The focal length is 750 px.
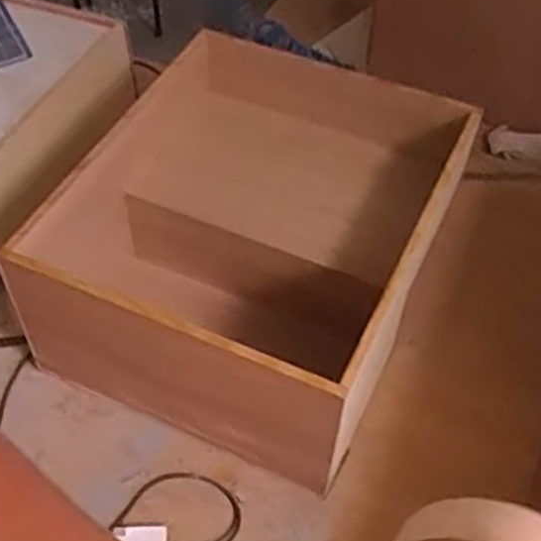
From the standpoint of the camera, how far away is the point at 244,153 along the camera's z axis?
71.77 inches

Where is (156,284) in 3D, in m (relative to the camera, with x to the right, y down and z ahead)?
(-0.271, 0.034, 1.770)

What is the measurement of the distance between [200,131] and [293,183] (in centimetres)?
25.4

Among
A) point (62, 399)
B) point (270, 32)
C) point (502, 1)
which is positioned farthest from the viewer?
point (270, 32)

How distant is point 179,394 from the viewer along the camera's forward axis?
4.923ft

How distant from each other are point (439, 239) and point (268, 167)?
452 mm

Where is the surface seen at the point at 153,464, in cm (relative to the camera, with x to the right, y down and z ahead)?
(-23.3, 38.4, 146.8)

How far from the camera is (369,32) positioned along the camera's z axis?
2610mm

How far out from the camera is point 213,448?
148.4cm

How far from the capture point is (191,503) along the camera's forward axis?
4.729ft

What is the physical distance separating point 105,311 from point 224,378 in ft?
0.998

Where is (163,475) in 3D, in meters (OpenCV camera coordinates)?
(-0.210, 0.404, 1.461)

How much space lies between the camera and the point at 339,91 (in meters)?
1.738

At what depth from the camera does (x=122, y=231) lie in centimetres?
173.8

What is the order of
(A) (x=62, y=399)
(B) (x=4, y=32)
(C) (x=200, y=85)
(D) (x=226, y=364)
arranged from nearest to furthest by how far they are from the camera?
1. (D) (x=226, y=364)
2. (A) (x=62, y=399)
3. (C) (x=200, y=85)
4. (B) (x=4, y=32)

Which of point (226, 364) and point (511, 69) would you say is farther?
point (511, 69)

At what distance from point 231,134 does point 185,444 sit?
2.445ft

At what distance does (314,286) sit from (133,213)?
456mm

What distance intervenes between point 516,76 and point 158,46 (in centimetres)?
126.3

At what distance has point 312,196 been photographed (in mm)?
1821

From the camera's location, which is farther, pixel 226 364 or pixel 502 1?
pixel 502 1

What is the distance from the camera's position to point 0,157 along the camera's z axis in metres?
1.707

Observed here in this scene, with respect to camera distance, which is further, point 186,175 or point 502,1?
point 502,1
